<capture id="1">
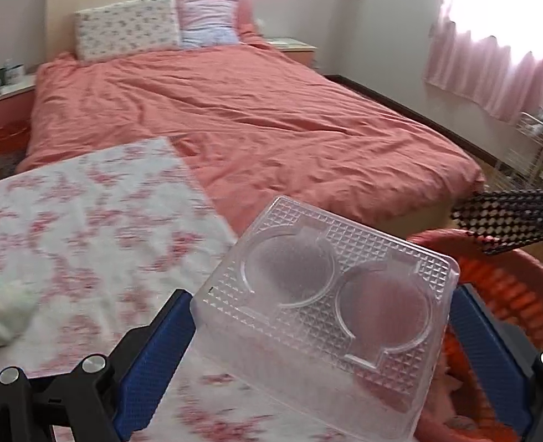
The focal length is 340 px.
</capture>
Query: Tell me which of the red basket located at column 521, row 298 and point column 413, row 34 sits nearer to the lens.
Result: The red basket located at column 521, row 298
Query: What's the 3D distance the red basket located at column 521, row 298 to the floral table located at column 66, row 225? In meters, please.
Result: 0.546 m
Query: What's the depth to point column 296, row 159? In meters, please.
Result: 0.931 m
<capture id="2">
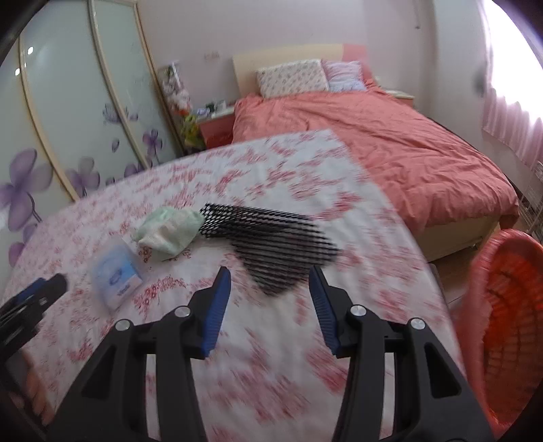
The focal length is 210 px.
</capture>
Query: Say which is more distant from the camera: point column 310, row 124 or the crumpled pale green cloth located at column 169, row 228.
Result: Point column 310, row 124
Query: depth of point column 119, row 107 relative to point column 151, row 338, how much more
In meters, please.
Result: 1.094 m
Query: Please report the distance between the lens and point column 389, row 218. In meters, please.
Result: 0.195 m
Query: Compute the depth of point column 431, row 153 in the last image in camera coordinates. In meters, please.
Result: 0.722 m
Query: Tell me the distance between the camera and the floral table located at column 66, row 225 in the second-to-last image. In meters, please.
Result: 0.320 m
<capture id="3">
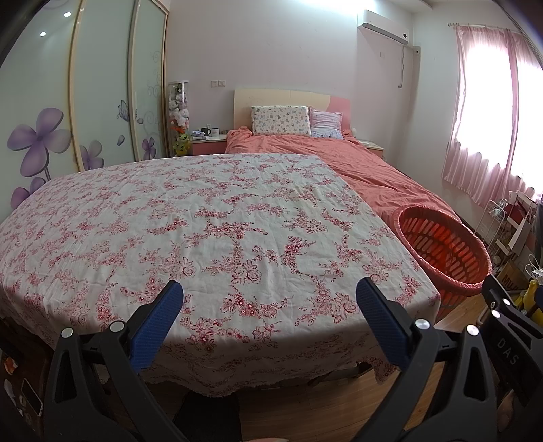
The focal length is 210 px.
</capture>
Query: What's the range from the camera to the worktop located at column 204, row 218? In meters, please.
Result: 0.327 m
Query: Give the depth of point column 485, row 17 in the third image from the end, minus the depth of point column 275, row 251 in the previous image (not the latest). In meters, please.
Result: 1.549 m
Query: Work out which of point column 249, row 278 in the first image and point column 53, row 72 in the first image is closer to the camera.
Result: Point column 249, row 278 in the first image
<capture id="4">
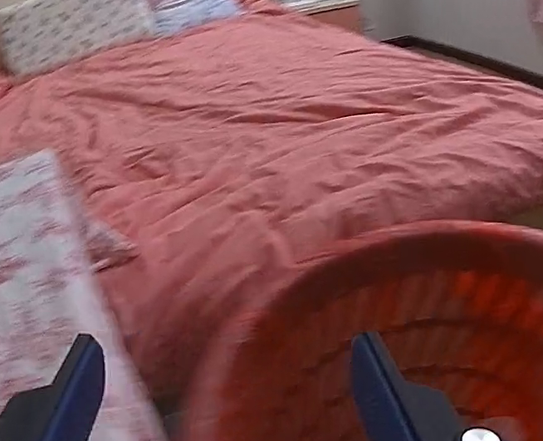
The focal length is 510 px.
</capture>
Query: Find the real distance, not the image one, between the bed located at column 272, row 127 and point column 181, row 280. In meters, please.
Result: 0.544 m
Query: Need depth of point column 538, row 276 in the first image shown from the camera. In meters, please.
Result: 0.322 m
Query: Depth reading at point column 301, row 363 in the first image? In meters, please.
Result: 0.102 m
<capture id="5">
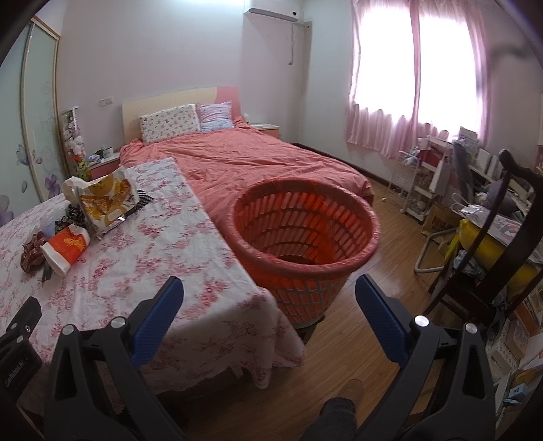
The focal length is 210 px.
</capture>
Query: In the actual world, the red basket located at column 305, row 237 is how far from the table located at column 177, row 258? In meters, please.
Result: 0.360 m
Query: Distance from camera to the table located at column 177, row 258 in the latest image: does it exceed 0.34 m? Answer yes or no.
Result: No
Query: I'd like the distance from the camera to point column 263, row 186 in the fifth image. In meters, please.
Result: 0.450 m
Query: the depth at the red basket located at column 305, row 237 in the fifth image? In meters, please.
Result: 0.537 m
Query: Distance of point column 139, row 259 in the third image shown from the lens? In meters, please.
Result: 0.237 m
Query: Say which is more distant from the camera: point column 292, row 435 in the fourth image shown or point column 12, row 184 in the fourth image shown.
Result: Point column 12, row 184 in the fourth image shown
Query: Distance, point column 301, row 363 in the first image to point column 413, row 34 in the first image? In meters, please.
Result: 2.942 m
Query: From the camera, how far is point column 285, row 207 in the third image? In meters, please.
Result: 0.369 m
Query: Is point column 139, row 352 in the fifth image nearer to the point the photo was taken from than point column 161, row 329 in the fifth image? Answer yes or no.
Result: Yes
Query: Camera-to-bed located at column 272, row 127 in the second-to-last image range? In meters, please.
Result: 1.144 m
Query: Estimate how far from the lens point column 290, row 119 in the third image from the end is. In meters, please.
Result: 2.185 m
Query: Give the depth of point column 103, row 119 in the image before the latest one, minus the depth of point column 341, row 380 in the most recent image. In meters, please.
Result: 0.719 m
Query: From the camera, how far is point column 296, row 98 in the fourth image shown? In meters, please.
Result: 1.282 m
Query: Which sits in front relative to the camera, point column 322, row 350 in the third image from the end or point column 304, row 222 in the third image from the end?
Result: Point column 322, row 350 in the third image from the end
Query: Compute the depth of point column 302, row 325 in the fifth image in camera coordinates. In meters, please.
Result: 0.409 m
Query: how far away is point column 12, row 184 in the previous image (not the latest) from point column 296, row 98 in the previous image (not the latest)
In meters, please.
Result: 0.925 m
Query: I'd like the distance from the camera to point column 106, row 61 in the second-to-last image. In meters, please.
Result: 1.909 m
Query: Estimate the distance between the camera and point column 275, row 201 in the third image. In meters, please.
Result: 0.386 m
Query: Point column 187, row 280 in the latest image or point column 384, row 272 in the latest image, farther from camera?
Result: Point column 384, row 272 in the latest image
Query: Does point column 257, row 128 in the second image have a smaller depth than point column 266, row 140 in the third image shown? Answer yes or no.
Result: Yes
